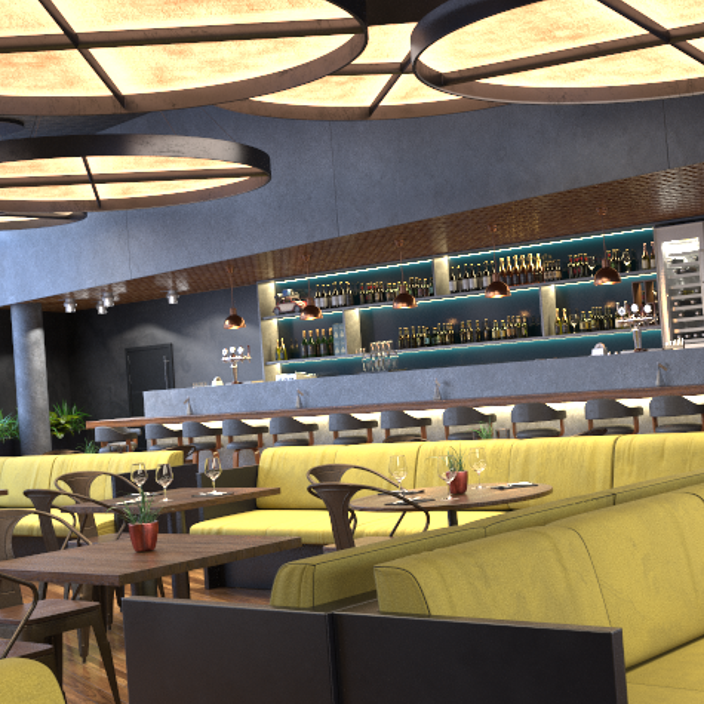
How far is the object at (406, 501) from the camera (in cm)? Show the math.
Edges: (383, 502), (434, 501)
Actual size: about 24.0 cm
Size in the image = sqrt((434 - 383)^2 + (502 - 501)^2) = 51 px
Focal length: about 1310 px
Depth = focal length * actual size / size in the image = 1310 * 24.0 / 51 = 616.5 cm
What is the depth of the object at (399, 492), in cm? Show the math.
Edges: (377, 494), (428, 494)
Actual size: about 26.1 cm
Size in the image = 428 - 377 = 51 px
Depth = focal length * actual size / size in the image = 1310 * 26.1 / 51 = 670.4 cm
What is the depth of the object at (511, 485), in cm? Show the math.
Edges: (483, 485), (539, 485)
Actual size: about 27.9 cm
Size in the image = 539 - 483 = 56 px
Depth = focal length * actual size / size in the image = 1310 * 27.9 / 56 = 652.7 cm
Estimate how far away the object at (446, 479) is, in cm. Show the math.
Edges: (437, 456), (451, 498)
Actual size: about 21.4 cm
Size in the image = sqrt((451 - 437)^2 + (498 - 456)^2) = 44 px
Depth = focal length * actual size / size in the image = 1310 * 21.4 / 44 = 637.1 cm
